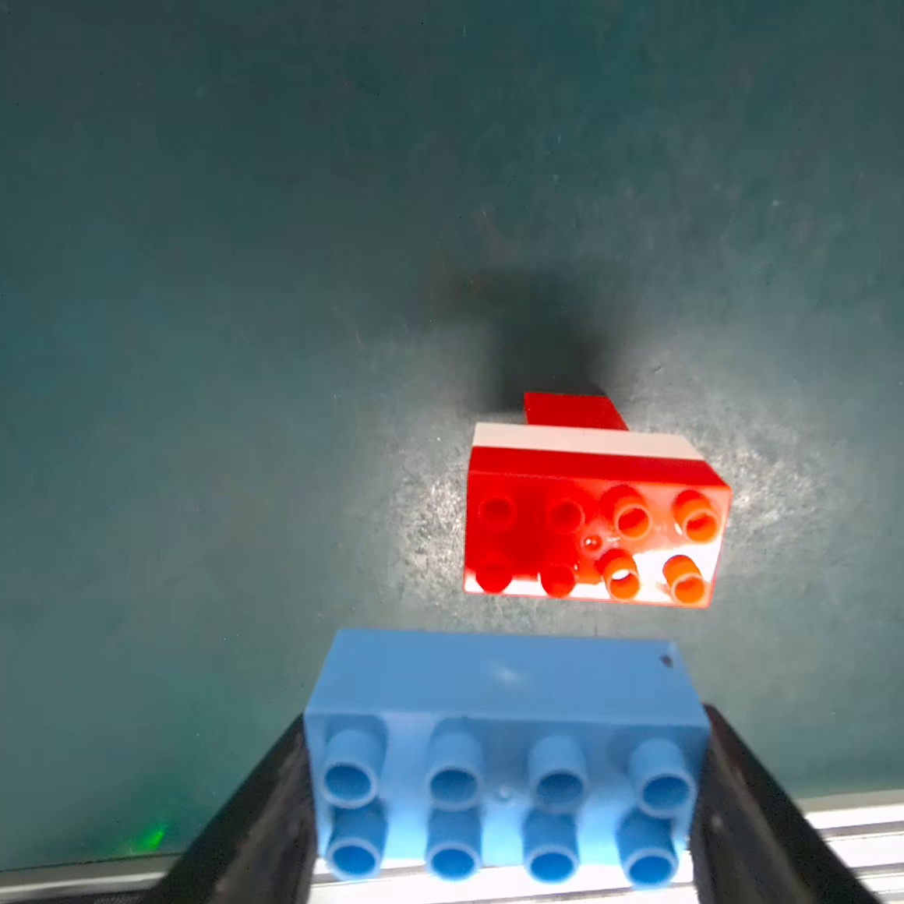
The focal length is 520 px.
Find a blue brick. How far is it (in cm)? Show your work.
Position in the image: (497, 751)
Edge pixels: (309, 752), (701, 763)
Size in the image = √((701 - 309)² + (763 - 752)²) = 392 px
Actual size ≈ 5.9 cm
Depth = focal length · actual size / size in the image = 520 · 5.9 / 392 = 7.8 cm
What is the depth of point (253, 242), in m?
0.180
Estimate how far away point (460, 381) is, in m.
0.193
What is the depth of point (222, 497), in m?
0.212
